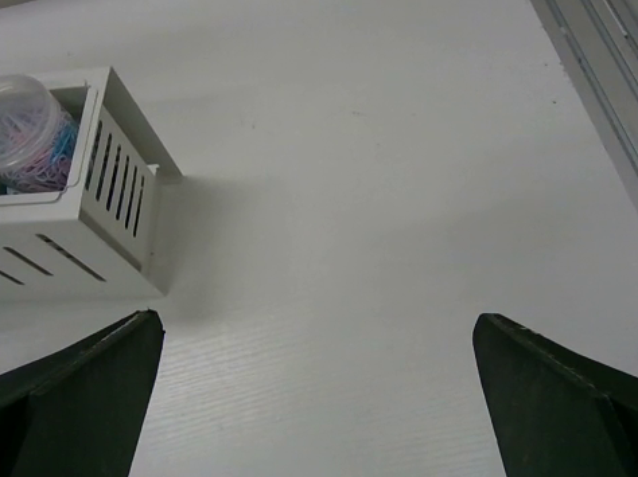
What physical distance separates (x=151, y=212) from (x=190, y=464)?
0.607 feet

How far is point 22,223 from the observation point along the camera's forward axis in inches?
11.19

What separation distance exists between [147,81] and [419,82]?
0.25 m

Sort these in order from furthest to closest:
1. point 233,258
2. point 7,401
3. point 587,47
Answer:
point 587,47
point 233,258
point 7,401

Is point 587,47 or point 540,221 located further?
point 587,47

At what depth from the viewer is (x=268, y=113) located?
457mm

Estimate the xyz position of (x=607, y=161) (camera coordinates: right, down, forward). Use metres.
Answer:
(0.218, -0.058, 0.400)

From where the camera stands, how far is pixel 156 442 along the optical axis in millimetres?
346

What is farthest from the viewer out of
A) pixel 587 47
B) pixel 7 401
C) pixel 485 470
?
pixel 587 47

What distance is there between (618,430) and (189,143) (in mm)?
420

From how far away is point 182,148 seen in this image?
17.72 inches

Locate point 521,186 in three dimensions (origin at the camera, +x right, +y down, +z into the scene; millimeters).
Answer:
(152, -39, 400)

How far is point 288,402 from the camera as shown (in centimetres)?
34.9

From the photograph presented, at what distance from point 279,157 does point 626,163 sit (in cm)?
27.2

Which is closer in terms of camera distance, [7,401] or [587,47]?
[7,401]

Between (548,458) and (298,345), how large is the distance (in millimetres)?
272

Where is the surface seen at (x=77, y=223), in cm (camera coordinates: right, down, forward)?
(-13.1, -0.8, 28.5)

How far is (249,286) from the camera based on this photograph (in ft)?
1.27

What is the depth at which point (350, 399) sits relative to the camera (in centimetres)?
34.5

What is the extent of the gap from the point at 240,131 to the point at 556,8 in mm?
315

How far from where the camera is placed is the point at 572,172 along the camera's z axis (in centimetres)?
39.9

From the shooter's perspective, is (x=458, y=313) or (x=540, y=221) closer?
(x=458, y=313)

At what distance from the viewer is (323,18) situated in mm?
498
